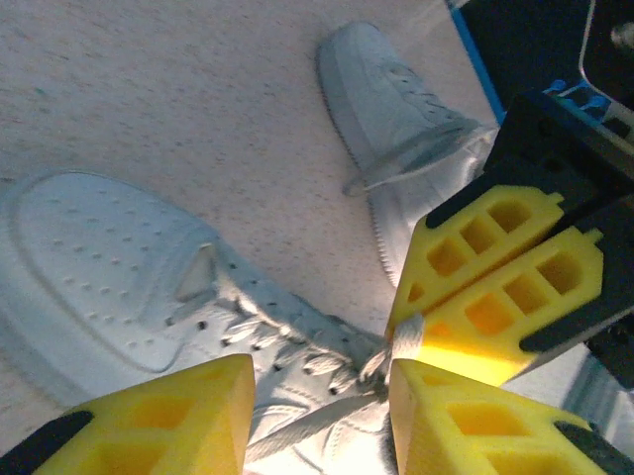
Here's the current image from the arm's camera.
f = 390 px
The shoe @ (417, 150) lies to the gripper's right.
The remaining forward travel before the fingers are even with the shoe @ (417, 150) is 0.25 meters.
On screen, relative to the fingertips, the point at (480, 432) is lower.
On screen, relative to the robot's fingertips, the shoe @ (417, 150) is higher.
